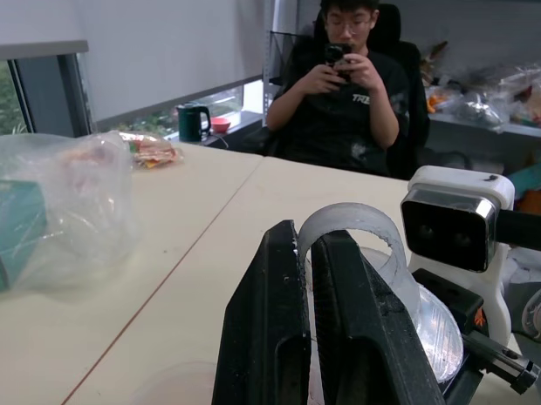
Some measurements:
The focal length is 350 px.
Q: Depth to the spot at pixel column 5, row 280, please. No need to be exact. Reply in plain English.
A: Looks like 13 inches.
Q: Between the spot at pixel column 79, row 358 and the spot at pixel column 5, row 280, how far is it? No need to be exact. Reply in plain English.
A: roughly 5 inches
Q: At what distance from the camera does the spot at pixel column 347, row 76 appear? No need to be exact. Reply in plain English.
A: 41 inches or so.
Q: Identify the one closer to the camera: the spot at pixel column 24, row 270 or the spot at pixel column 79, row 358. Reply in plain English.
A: Pretty sure it's the spot at pixel column 79, row 358.
